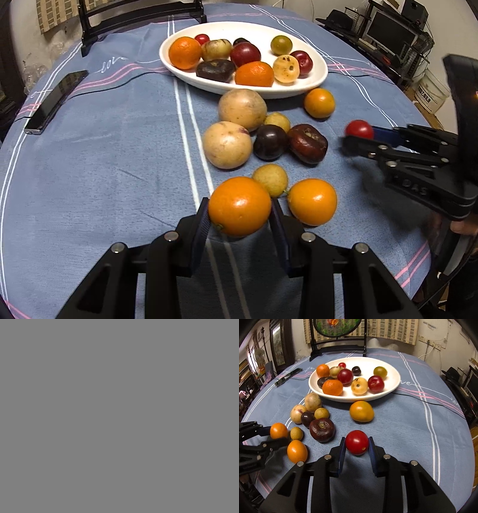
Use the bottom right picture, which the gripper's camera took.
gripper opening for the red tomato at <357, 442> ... 0.028 metres
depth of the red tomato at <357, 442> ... 0.101 metres
